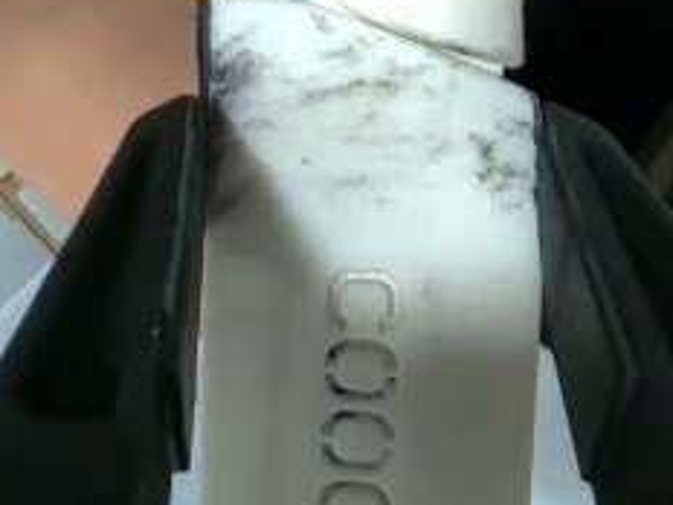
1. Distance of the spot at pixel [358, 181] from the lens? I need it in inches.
4.8
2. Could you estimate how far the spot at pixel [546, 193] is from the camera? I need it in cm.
11.9
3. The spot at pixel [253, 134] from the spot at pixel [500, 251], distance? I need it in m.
0.035
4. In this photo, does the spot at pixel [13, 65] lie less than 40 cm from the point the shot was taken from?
no
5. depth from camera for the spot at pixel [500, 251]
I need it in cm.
12.3
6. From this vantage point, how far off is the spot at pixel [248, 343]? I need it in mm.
124
